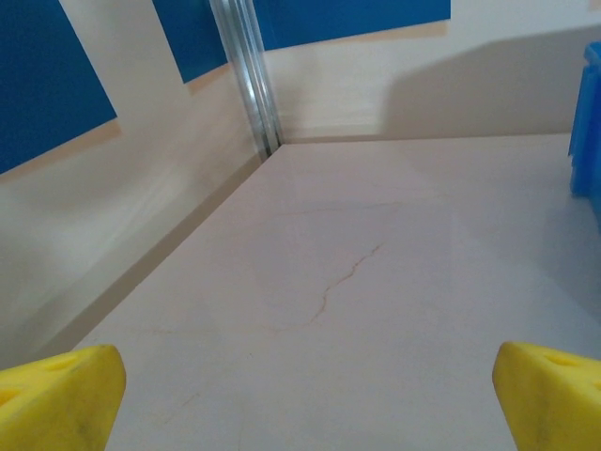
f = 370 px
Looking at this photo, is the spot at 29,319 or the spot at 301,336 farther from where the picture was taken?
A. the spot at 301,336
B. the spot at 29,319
B.
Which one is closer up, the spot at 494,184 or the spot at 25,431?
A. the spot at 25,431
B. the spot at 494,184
A.
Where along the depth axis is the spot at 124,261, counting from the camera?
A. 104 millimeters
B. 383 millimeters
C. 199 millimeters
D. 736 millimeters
B.
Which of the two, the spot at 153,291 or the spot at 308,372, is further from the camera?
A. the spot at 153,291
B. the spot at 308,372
A.
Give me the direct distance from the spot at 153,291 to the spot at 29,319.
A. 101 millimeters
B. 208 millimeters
A.
